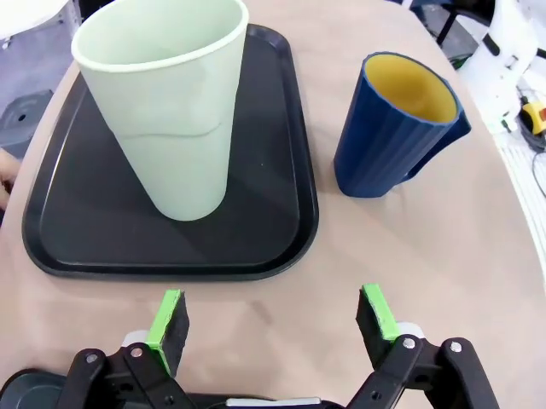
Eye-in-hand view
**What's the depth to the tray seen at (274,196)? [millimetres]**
Depth: 263 mm.

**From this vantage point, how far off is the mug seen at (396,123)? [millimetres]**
I'd say 180 mm.

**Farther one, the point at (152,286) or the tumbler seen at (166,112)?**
The point at (152,286), I'd say.

